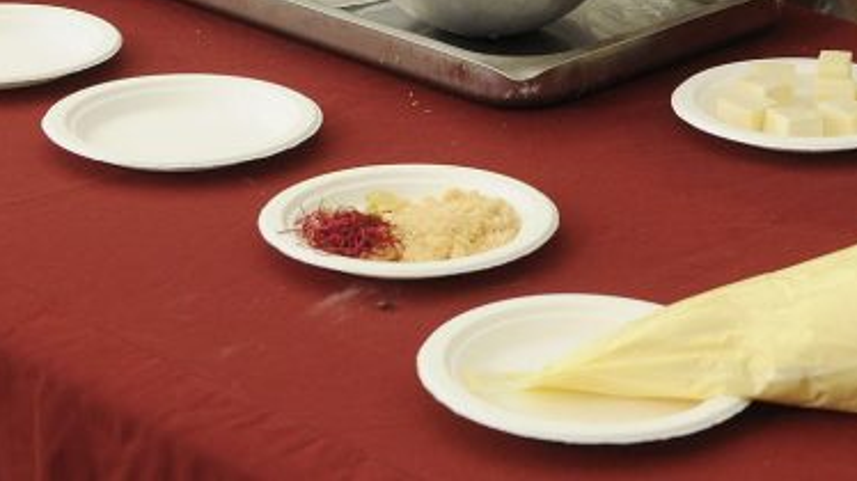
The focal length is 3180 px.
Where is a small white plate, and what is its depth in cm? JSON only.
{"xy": [535, 344], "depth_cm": 177.8}
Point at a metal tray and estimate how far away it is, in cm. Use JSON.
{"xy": [427, 51], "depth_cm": 212.1}
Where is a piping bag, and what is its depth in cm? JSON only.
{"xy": [855, 333], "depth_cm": 173.4}
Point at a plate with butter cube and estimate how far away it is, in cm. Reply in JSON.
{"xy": [805, 104], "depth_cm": 208.3}
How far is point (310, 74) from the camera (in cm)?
216.5
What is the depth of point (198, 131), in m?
2.05
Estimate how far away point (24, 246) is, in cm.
189.6
